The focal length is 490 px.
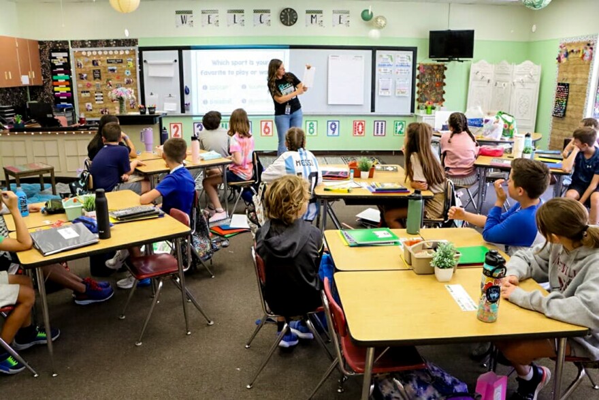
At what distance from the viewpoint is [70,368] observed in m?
2.80

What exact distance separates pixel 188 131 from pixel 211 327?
630cm

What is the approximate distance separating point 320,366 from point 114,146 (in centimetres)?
273

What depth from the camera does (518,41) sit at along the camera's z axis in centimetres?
919

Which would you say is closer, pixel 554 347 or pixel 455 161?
pixel 554 347

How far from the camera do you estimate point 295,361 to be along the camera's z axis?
2869 mm

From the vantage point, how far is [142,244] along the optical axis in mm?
2775

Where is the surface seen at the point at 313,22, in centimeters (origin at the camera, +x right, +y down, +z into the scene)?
(25, -312, 869)

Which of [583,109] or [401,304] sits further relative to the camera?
[583,109]

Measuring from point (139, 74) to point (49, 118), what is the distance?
2.01 metres

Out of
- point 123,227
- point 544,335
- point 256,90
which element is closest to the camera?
point 544,335

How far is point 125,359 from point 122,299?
826mm

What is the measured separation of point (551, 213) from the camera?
2.04 m

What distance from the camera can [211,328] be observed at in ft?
10.6

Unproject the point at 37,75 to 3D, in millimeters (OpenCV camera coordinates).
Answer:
(-4518, -2133, 8516)

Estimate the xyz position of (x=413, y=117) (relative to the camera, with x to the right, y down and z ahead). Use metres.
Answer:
(2.13, -1.54, 9.25)

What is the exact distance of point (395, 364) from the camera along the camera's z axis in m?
2.09

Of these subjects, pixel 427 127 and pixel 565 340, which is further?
pixel 427 127

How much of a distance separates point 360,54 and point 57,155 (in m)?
5.26

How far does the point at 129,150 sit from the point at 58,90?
4.50 meters

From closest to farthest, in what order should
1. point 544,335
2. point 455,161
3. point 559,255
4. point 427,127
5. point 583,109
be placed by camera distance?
point 544,335
point 559,255
point 427,127
point 455,161
point 583,109

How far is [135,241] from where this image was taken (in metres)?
2.74

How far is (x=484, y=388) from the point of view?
2178 mm
